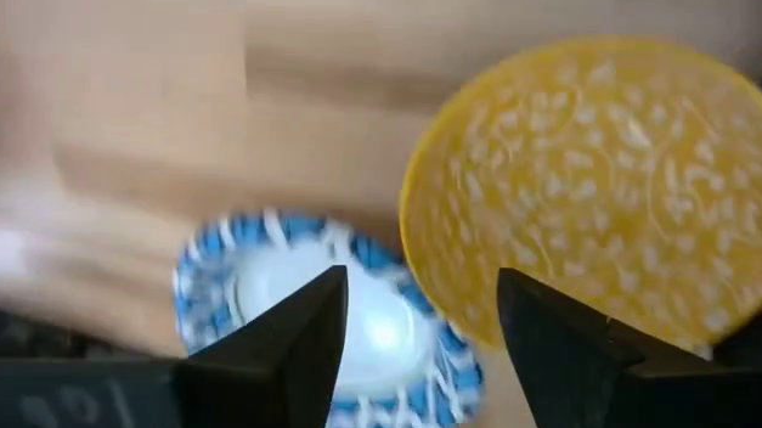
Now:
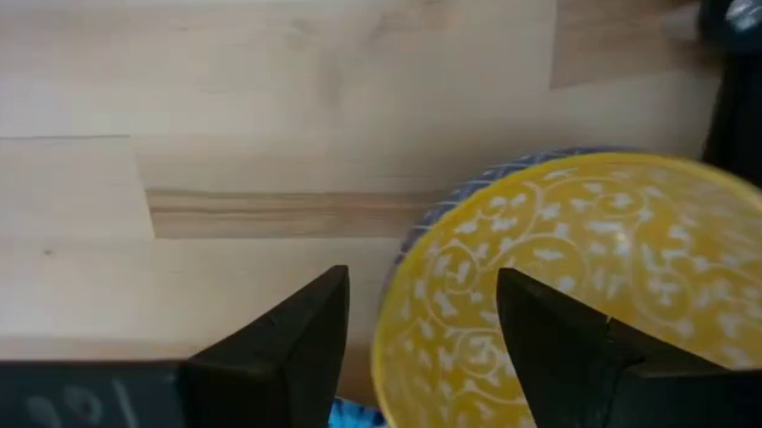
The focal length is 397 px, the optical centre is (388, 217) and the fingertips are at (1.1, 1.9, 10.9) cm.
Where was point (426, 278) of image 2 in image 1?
[461, 158]
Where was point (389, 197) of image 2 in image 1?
[445, 81]
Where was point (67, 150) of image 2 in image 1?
[190, 4]
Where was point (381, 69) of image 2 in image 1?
out of view
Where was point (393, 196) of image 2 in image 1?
[448, 80]
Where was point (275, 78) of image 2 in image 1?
out of view
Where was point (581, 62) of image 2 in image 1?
out of view
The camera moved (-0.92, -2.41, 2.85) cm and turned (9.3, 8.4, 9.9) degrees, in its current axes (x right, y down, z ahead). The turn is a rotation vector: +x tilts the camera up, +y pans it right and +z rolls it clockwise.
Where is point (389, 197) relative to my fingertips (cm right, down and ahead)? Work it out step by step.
In image 1: (445, 81)
Lens distortion: small
Corrected for the turn = (445, 81) rotated by (-9.3, -8.4, -9.9) degrees = (368, 148)
Parallax in y = 148 - 197 = -49 px
Pixels from centre = 148 - 217 = -69 px
Depth = (focal length * move down - pixels from centre * move ahead) / parallax = (397 * (-2.41) - (-69) * 2.85) / (-49) = (-956.77 - (-196.65)) / (-49) = -760.12 / (-49) = 15.5 cm
Right of the camera = (x - centre x) * depth / focal length = (389 - 388) * 15.5 / 397 = 0.0 cm
Down from the camera = (y - centre y) * depth / focal length = (197 - 217) * 15.5 / 397 = -0.8 cm
Offset = (right, down, depth) - fingertips = (0.0, -0.8, 15.5) - (1.1, 1.9, 10.9) = (-1.1, -2.7, 4.6) cm
Between the fingers? no
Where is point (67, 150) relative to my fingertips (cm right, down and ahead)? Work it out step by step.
In image 1: (190, 4)
Lens distortion: small
Corrected for the turn = (190, 4) rotated by (-9.3, -8.4, -9.9) degrees = (97, 107)
Parallax in y = 107 - 150 = -43 px
Pixels from centre = 107 - 217 = -110 px
Depth = (focal length * move down - pixels from centre * move ahead) / parallax = (397 * (-2.41) - (-110) * 2.85) / (-43) = (-956.77 - (-313.5)) / (-43) = -643.27 / (-43) = 15.0 cm
Right of the camera ~ -12.3 cm
Down from the camera ~ -2.6 cm
Offset = (right, down, depth) - fingertips = (-12.3, -2.6, 15.0) - (1.1, 1.9, 10.9) = (-13.4, -4.5, 4.1) cm
Between the fingers? no
